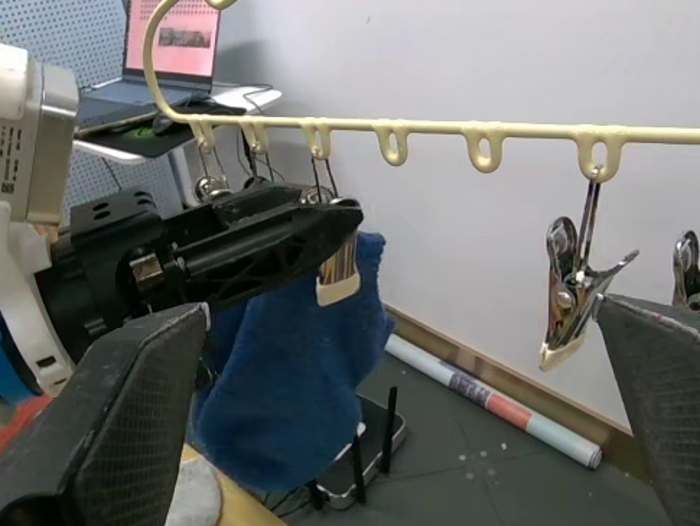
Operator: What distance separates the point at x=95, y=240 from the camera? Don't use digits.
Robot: One hundred seventy-four millimetres
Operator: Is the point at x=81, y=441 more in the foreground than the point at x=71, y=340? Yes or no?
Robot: Yes
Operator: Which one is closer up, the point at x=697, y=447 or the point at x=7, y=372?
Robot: The point at x=697, y=447
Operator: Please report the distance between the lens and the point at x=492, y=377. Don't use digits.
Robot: One thousand two hundred fifty-six millimetres
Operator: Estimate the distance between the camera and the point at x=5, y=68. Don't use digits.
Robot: One hundred forty-one millimetres
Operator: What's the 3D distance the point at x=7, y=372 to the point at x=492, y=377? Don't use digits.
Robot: One thousand one hundred eighty millimetres
